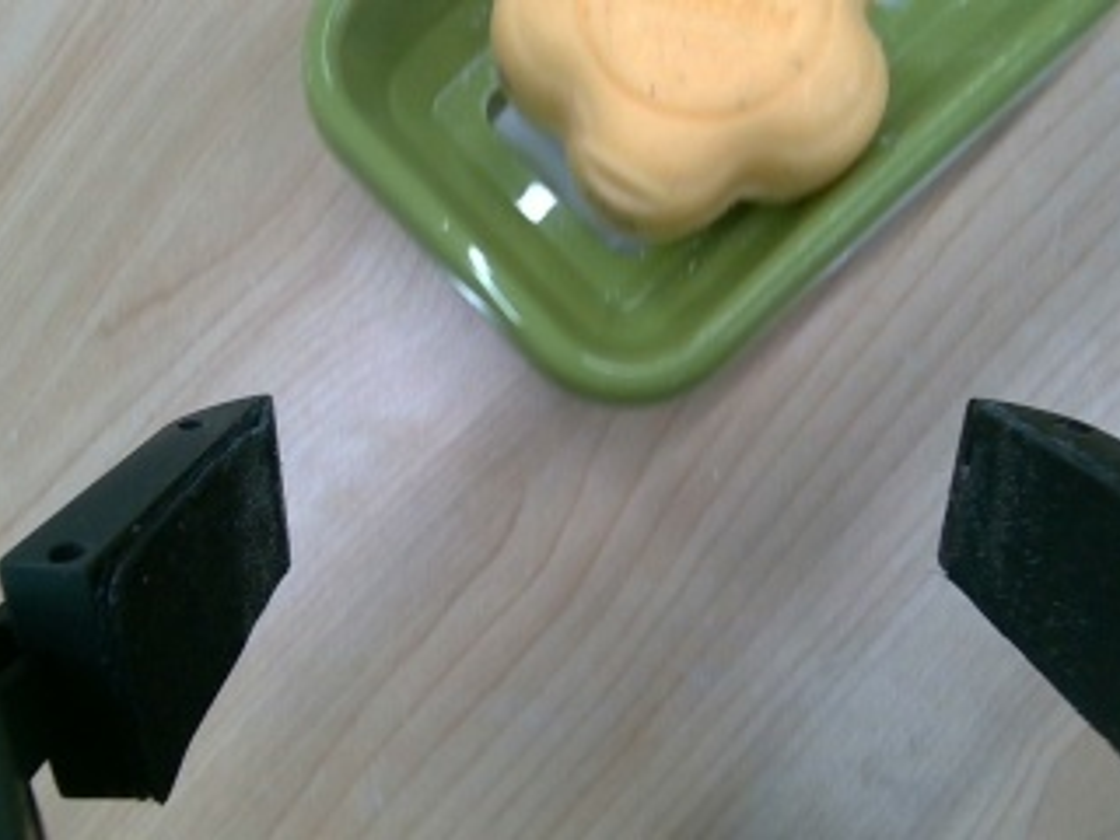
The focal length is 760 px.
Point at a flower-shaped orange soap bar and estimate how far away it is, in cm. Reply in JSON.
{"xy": [708, 99], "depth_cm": 11.1}
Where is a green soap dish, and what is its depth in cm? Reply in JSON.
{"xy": [631, 320], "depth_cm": 14.1}
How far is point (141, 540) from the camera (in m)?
0.067
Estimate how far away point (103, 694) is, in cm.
6.4
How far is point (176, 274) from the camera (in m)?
0.167
